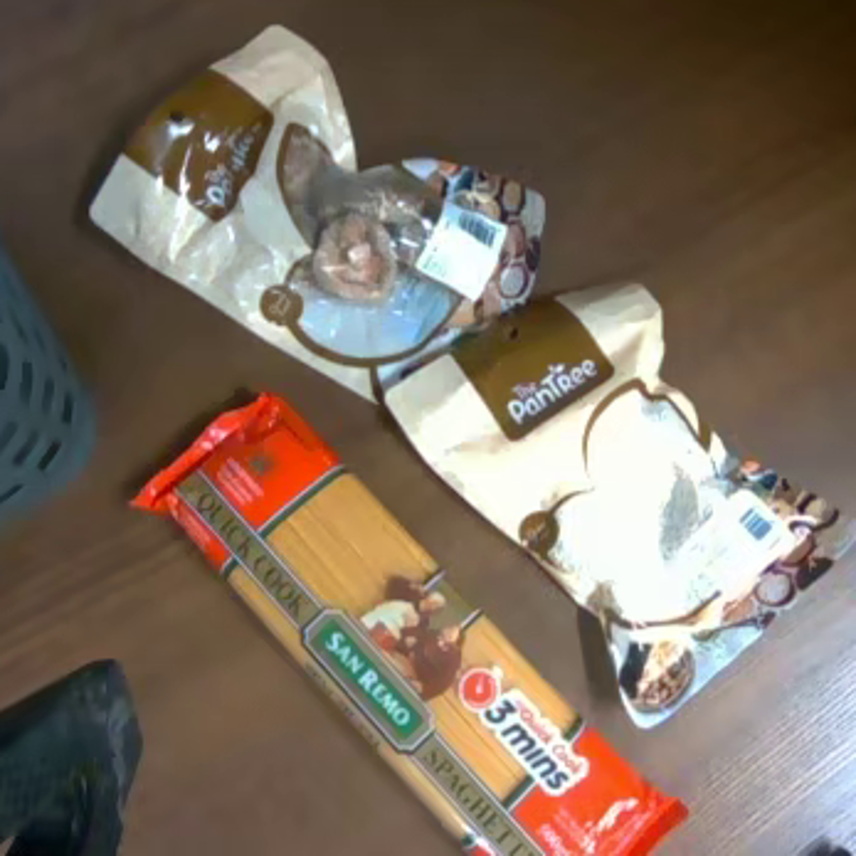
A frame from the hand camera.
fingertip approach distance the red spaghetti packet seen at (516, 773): 20.8 cm.
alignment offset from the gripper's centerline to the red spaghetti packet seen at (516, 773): Left 0.9 cm, down 25.0 cm.
